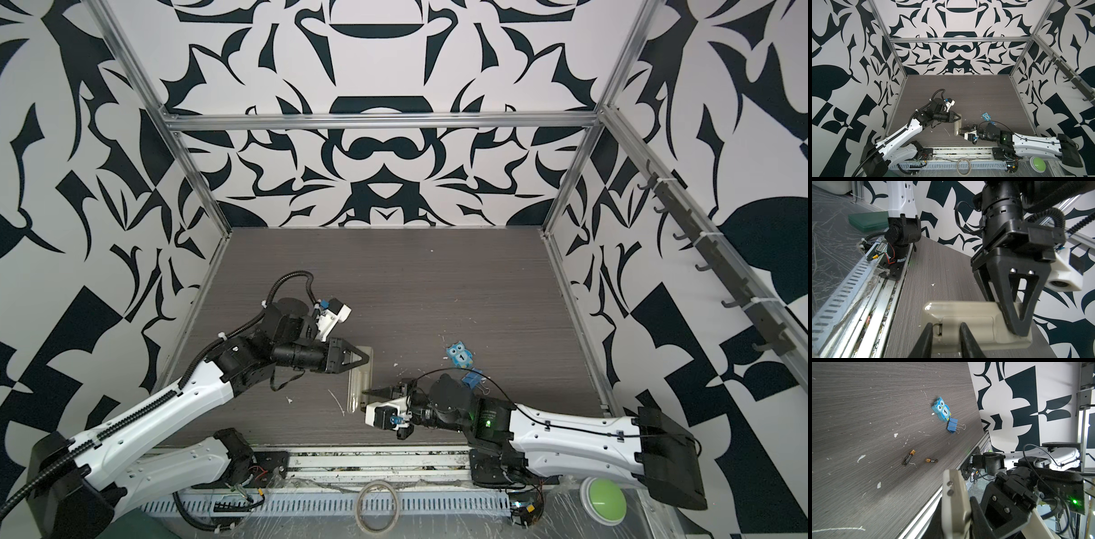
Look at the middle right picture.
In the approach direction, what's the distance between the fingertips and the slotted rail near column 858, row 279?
0.163 meters.
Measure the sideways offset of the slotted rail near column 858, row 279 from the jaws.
Left by 0.230 meters.
